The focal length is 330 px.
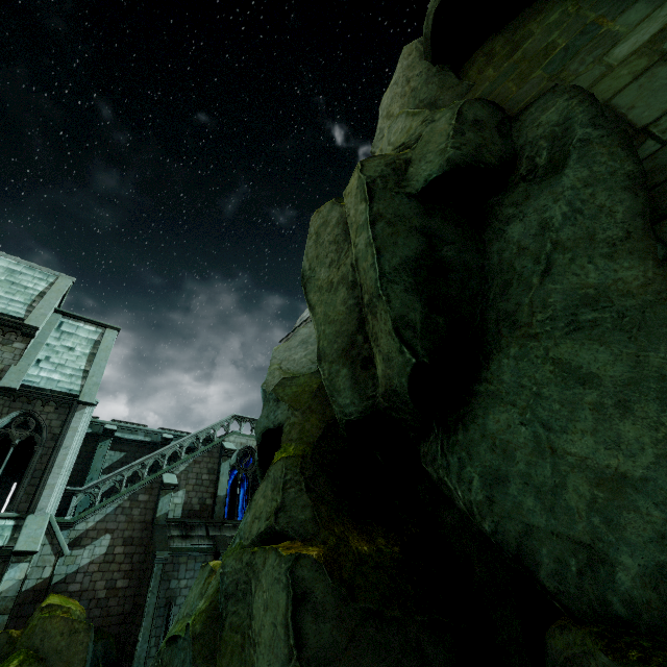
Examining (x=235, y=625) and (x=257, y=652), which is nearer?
(x=257, y=652)

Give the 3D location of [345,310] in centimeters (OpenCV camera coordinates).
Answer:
(21, -42, 595)

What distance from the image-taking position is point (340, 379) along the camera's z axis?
5.54 m

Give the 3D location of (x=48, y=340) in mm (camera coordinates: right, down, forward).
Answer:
(-16079, 382, 18812)

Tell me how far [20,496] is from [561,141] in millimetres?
21540

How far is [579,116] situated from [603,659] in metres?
6.11

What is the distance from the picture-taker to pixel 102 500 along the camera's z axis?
16.7m

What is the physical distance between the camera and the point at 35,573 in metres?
13.6

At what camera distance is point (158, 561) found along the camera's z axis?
611 inches

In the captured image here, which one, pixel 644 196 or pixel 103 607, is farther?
pixel 103 607

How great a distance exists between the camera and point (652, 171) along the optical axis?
12.8 feet

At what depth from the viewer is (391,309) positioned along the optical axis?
448 centimetres

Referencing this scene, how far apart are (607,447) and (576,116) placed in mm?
4546

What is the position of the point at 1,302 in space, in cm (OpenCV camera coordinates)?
(-1711, -158, 1719)

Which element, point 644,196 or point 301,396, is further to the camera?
point 301,396

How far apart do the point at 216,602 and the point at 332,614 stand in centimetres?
268

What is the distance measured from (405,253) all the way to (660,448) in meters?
3.47

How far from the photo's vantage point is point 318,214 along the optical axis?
7.99 meters

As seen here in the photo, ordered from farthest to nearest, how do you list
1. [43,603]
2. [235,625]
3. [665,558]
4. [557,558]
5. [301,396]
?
1. [43,603]
2. [301,396]
3. [235,625]
4. [557,558]
5. [665,558]

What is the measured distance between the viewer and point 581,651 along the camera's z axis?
9.06 feet

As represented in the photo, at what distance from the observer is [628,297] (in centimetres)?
355

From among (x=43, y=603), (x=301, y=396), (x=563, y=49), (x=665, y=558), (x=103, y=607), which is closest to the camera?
(x=665, y=558)

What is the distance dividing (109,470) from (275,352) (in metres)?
13.5
